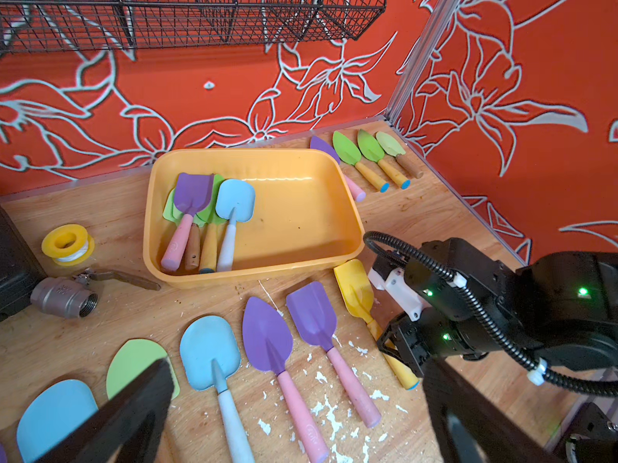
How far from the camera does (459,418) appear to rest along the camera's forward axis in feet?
0.260

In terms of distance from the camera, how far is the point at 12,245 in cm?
32.4

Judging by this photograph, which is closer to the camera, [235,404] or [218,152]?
[235,404]

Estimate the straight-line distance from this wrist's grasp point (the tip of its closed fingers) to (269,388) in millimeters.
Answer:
324

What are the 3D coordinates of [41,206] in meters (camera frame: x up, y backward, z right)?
(0.040, -0.423, -0.462)

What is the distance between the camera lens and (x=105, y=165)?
49.2cm

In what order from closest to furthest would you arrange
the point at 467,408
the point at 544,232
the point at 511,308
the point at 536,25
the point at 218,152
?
the point at 467,408 < the point at 511,308 < the point at 218,152 < the point at 536,25 < the point at 544,232

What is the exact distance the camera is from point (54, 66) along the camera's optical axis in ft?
1.153

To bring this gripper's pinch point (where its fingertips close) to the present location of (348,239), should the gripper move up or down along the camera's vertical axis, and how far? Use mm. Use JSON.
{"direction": "up", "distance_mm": 35}

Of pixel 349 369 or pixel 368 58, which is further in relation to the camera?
pixel 368 58

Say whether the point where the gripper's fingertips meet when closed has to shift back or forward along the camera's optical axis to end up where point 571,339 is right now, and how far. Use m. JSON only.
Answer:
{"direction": "forward", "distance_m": 0.114}

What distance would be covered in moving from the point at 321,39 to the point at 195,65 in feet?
0.766

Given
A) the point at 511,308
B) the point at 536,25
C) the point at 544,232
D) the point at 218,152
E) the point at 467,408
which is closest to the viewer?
the point at 467,408

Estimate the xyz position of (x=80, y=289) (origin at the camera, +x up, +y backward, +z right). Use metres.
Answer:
(-0.075, -0.342, -0.313)

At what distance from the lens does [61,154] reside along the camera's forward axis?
1.424ft

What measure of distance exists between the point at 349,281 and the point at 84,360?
0.402 metres

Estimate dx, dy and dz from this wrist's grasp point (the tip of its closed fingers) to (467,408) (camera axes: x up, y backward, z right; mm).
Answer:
(2, 22, 48)

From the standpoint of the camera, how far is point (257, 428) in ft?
1.135

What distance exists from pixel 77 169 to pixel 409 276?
1.960 feet

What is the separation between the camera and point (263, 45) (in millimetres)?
497

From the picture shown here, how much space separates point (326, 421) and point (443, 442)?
339 millimetres

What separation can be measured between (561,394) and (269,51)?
2.586ft

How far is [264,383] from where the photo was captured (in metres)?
0.374

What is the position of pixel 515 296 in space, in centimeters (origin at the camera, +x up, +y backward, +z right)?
(-5.5, -24.4, 18.4)

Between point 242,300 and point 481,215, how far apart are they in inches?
26.94

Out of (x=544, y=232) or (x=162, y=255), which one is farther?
(x=544, y=232)

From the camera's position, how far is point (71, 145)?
0.434m
